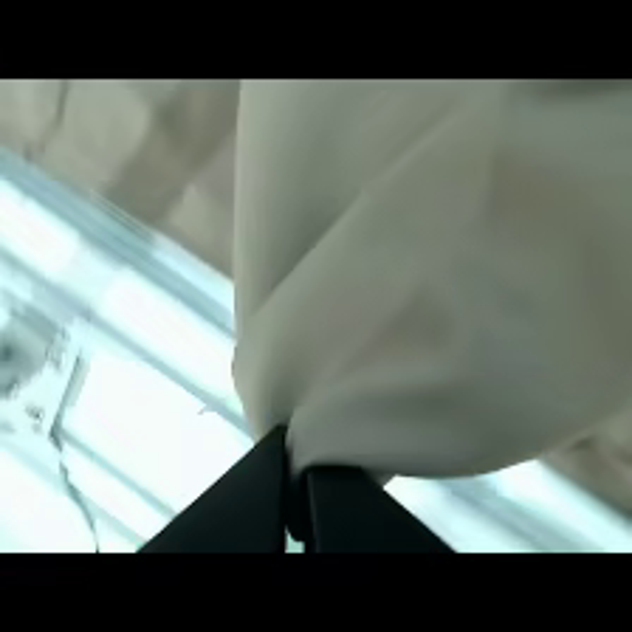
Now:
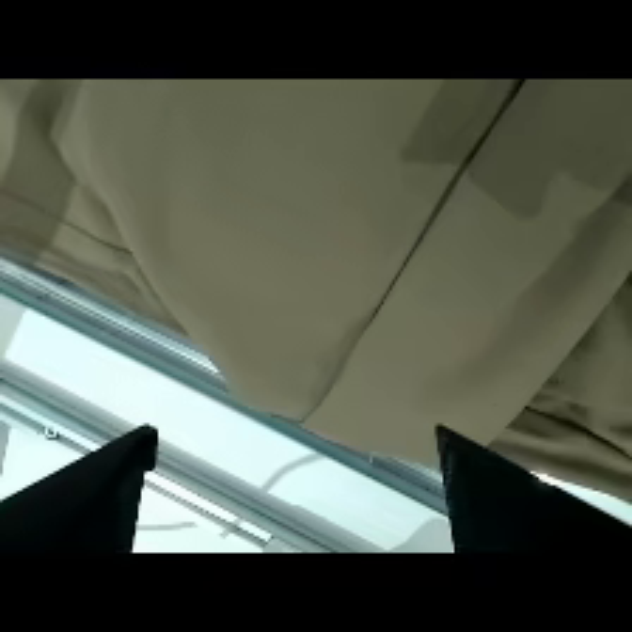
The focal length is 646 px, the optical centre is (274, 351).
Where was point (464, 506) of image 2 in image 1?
on the gripper
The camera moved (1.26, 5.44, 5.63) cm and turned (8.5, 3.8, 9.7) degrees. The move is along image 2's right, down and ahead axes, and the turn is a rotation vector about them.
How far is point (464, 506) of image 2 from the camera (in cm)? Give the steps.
In image 1: it moves with the camera, so can't triangulate
Depth ≈ 15.0 cm
